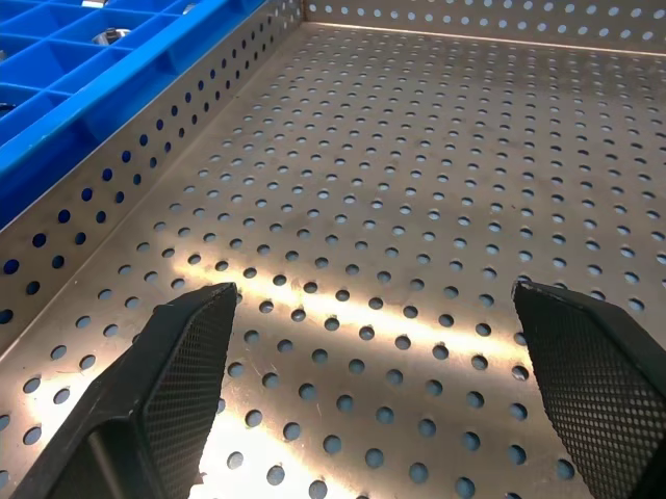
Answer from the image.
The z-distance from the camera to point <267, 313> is 7 inches.
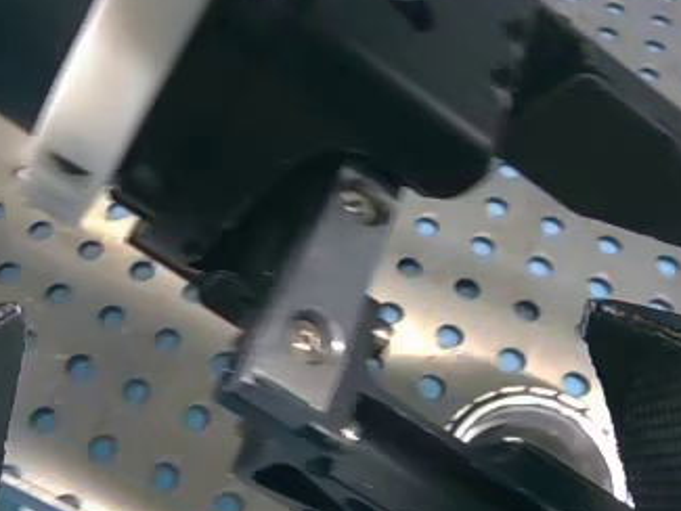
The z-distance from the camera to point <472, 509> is 5 inches.
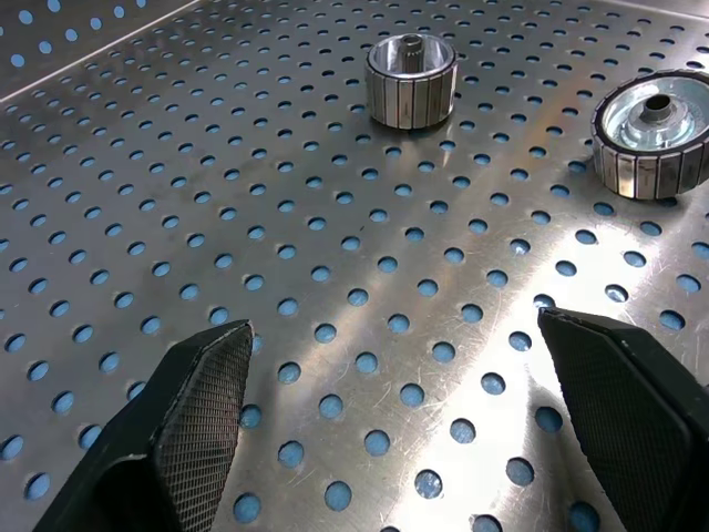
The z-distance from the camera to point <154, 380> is 3 inches.
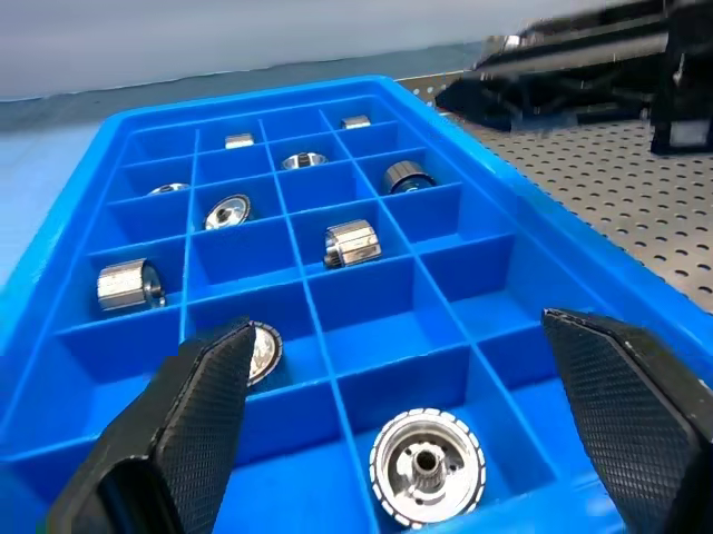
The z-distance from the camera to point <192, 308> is 7 inches.
